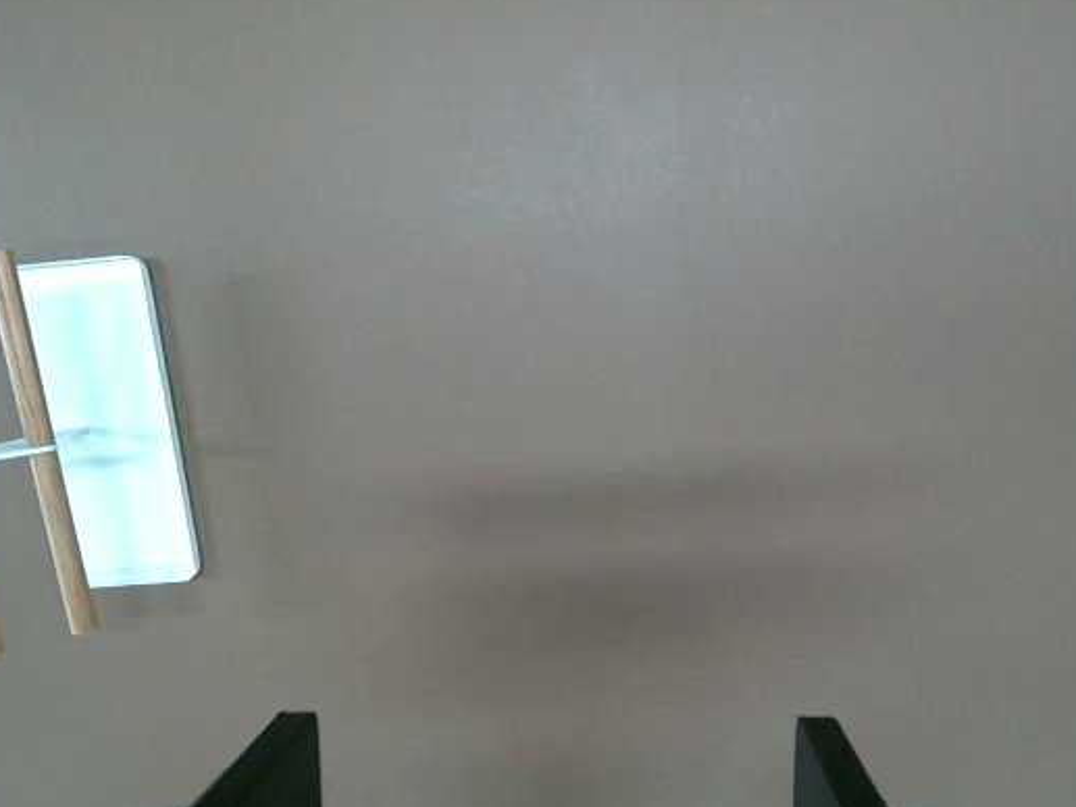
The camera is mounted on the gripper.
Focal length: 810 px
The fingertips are four hundred nineteen millimetres off the tabletop.
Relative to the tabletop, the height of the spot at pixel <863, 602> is zero millimetres.
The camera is five hundred sixty-nine millimetres above the tabletop.
